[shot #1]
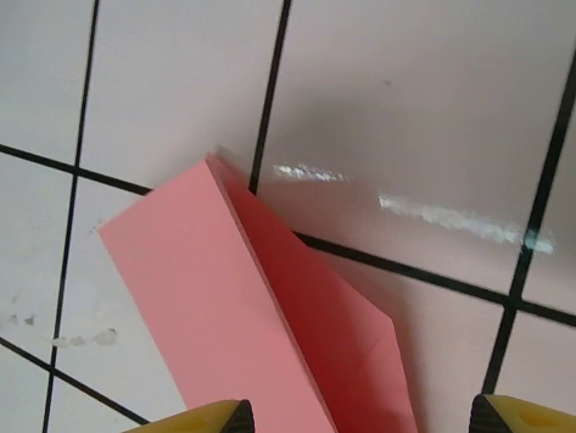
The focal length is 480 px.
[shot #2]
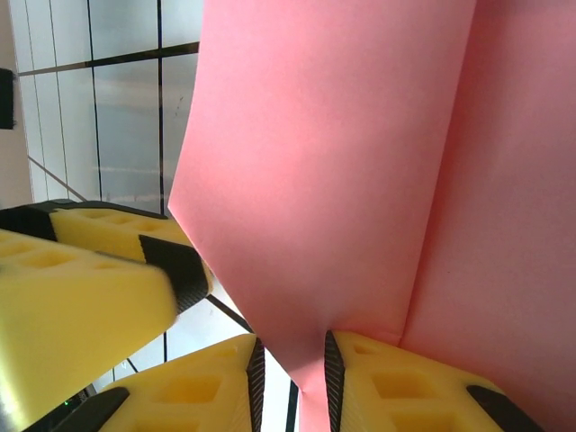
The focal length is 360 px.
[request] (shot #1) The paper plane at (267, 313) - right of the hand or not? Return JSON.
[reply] {"value": false}
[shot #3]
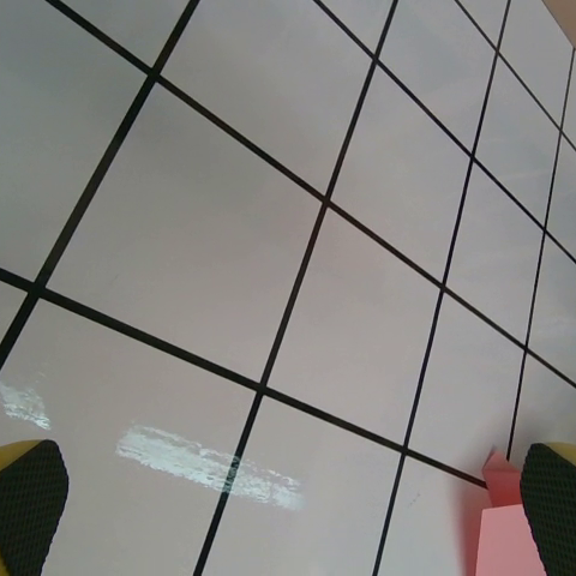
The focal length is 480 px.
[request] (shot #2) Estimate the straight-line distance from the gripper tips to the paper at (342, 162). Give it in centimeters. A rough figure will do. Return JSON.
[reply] {"value_cm": 5}
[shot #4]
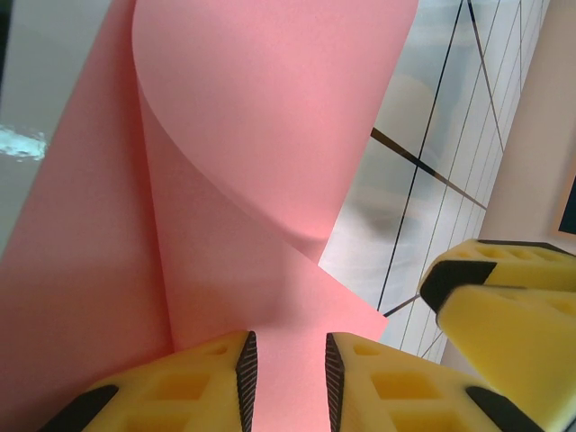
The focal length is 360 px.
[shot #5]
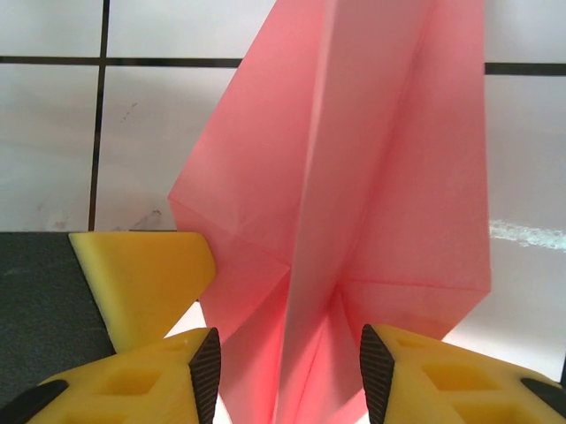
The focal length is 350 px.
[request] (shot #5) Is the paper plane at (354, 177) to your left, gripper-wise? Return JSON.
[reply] {"value": false}
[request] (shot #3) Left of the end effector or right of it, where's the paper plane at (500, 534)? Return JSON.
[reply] {"value": "right"}
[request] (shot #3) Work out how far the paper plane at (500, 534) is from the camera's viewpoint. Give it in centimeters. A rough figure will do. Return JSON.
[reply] {"value_cm": 28}
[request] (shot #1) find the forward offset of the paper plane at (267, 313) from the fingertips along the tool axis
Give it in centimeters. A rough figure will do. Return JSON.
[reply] {"value_cm": 5}
